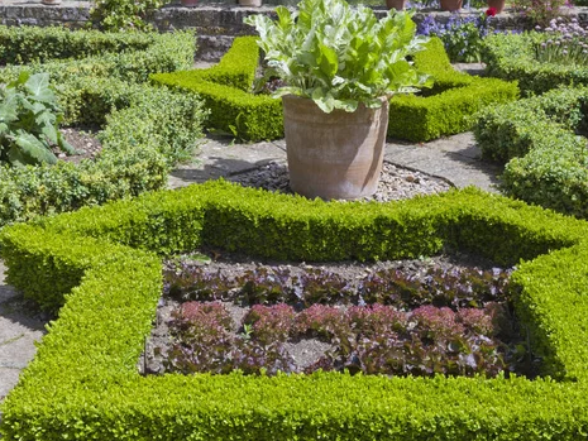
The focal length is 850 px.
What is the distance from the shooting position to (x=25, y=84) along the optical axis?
25.4ft

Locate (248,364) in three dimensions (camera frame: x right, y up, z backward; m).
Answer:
(-0.24, -0.77, -4.55)

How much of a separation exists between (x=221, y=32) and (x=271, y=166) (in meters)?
6.07

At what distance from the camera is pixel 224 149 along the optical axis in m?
8.76

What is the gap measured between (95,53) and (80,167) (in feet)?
20.2

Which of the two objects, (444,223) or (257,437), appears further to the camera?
(444,223)

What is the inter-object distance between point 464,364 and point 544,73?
21.8ft

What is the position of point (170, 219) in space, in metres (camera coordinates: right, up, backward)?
(-0.89, 0.01, -6.16)

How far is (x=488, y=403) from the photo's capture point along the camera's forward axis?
151 inches

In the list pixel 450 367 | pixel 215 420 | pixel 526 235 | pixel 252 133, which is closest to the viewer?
pixel 215 420

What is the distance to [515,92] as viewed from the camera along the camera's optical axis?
9747mm

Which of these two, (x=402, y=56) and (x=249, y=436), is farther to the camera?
(x=402, y=56)

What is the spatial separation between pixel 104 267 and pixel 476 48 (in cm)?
929

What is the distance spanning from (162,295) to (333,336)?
1226 mm

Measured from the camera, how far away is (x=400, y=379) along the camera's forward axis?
160 inches

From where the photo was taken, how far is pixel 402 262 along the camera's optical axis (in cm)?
615

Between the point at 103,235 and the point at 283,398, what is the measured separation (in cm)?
247

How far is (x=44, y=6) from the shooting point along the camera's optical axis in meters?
14.1

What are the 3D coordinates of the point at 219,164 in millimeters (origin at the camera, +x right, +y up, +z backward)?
(-725, 541, -8275)

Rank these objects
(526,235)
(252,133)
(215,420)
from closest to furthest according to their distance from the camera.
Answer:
(215,420)
(526,235)
(252,133)

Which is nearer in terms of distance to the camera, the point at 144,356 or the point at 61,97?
the point at 144,356

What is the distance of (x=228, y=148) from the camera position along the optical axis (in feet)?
28.9

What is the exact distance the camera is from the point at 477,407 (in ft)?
12.4
